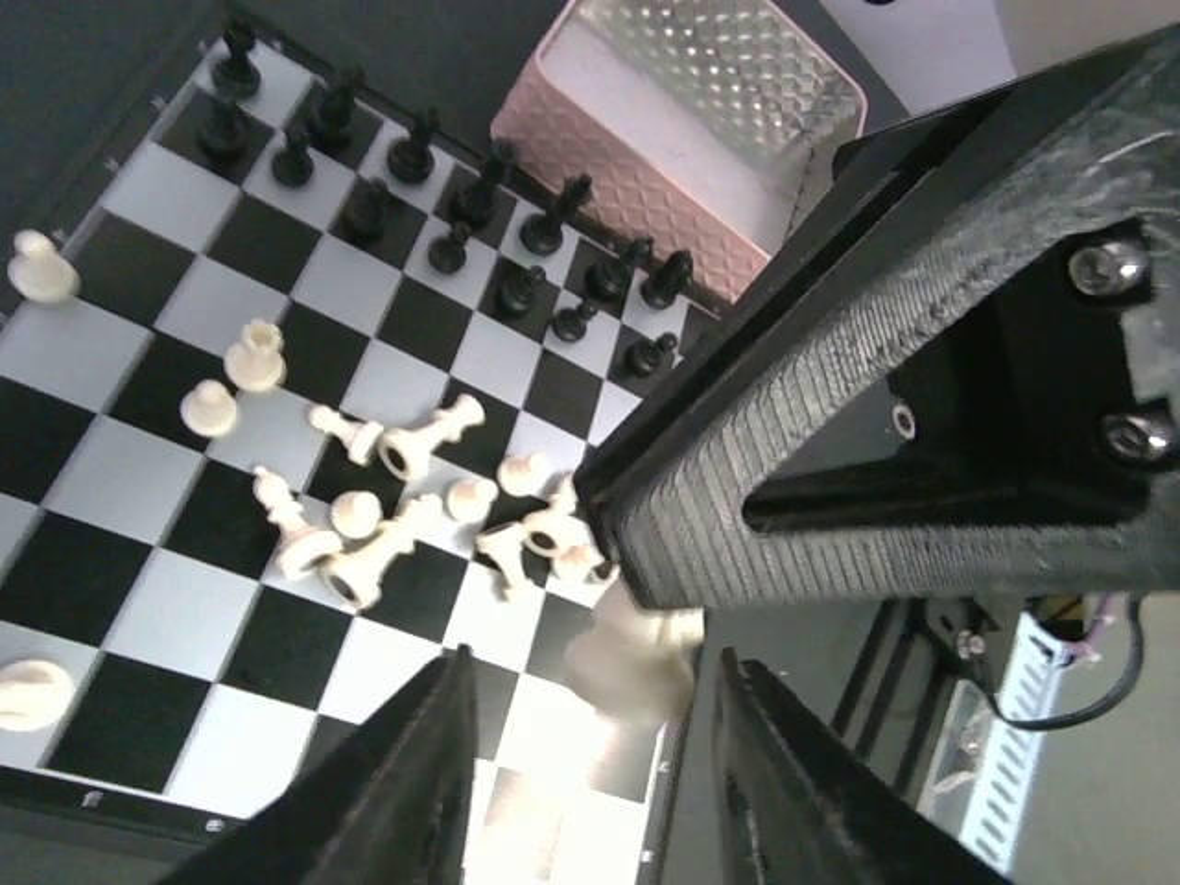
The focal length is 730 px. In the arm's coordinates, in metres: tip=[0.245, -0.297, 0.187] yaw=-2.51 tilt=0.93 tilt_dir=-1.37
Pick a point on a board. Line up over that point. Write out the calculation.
Board: pixel (224, 673)
Going straight down, the gripper lands at: (348, 712)
Gap right in the image: about -0.037 m
Gap up in the image: about 0.010 m
Image right, in the arm's axes = (cos(yaw), sin(yaw)) = (cos(-2.51), sin(-2.51)) = (-0.807, -0.590)
Image up, in the arm's axes = (-sin(yaw), cos(yaw)) = (0.590, -0.807)
Move = gap right * image right + gap up * image up = -0.037 * (-0.807, -0.590) + 0.010 * (0.590, -0.807) = (0.036, 0.014) m
Goal = tip + move = (0.245, -0.297) + (0.036, 0.014) = (0.281, -0.283) m
Length of the move = sqrt(0.036^2 + 0.014^2) = 0.039 m
Lined up to begin with (within 0.02 m)? 0.039 >= 0.02, so no
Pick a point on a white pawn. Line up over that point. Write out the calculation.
White pawn: pixel (43, 275)
Going straight down, the gripper lands at: (348, 712)
Gap right in the image: about -0.108 m
Gap up in the image: about 0.121 m
Image right, in the arm's axes = (cos(yaw), sin(yaw)) = (cos(-2.51), sin(-2.51)) = (-0.807, -0.590)
Image up, in the arm's axes = (-sin(yaw), cos(yaw)) = (0.590, -0.807)
Move = gap right * image right + gap up * image up = -0.108 * (-0.807, -0.590) + 0.121 * (0.590, -0.807) = (0.159, -0.034) m
Goal = tip + move = (0.245, -0.297) + (0.159, -0.034) = (0.404, -0.331) m
Length of the move = sqrt(0.159^2 + (-0.034)^2) = 0.163 m
Lined up to begin with (within 0.02 m)? 0.163 >= 0.02, so no
